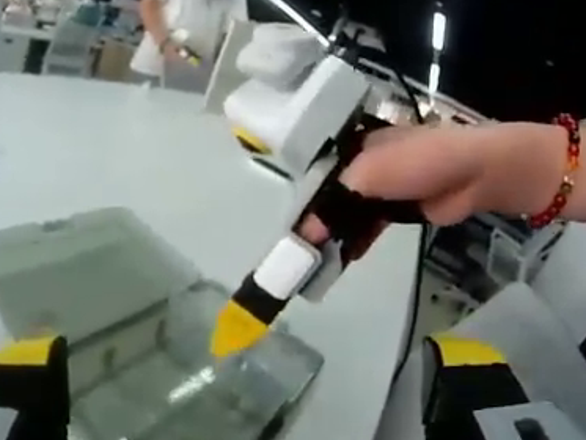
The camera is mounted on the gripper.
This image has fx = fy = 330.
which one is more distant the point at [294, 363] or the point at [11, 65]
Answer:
It's the point at [11, 65].
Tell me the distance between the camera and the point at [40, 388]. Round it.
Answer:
Its depth is about 6 centimetres.
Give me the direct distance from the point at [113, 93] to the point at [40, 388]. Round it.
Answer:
I'd say 106 centimetres.
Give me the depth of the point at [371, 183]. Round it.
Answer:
Around 16 centimetres.
